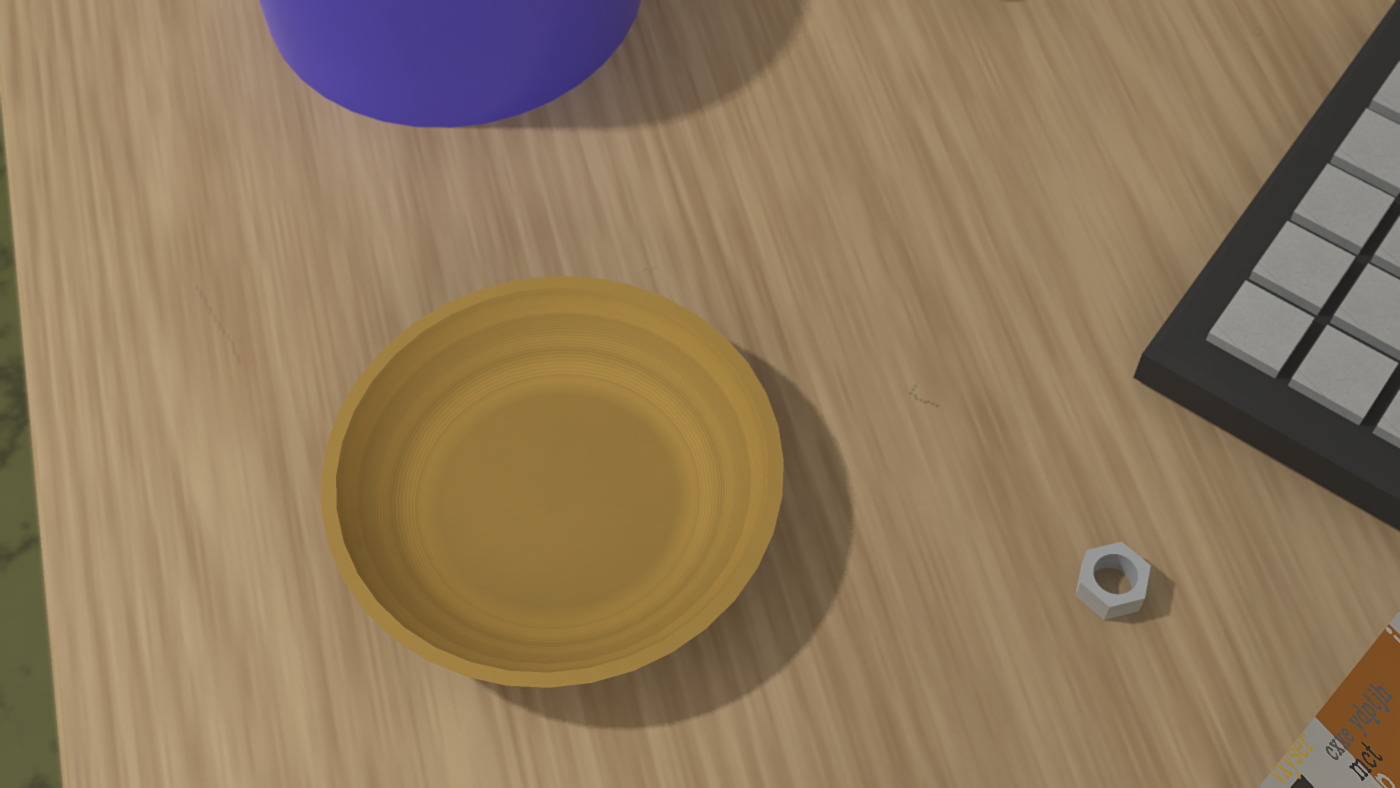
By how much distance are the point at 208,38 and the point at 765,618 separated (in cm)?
20.5

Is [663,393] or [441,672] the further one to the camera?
[663,393]

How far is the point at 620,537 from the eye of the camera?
37.0cm

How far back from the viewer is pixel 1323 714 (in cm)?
28.3

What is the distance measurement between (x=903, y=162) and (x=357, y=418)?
0.463 ft

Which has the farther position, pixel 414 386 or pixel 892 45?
pixel 892 45

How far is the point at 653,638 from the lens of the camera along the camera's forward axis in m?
0.349

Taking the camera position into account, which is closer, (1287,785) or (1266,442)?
(1287,785)

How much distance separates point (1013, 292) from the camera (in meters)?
0.403

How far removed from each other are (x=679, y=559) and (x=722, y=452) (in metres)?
0.024

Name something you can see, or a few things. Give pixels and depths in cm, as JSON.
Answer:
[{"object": "bowl", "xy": [552, 481], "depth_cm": 37.7}]

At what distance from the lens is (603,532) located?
371 millimetres

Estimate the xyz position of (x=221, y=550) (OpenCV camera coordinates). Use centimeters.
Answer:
(-9.9, 3.2, 37.5)

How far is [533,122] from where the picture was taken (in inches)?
16.92

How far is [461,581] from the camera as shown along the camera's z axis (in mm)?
366

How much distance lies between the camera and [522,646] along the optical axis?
0.355 meters

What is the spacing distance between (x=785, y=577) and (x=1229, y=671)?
9.0 cm

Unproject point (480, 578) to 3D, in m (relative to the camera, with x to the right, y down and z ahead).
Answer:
(-0.044, 0.037, 0.366)
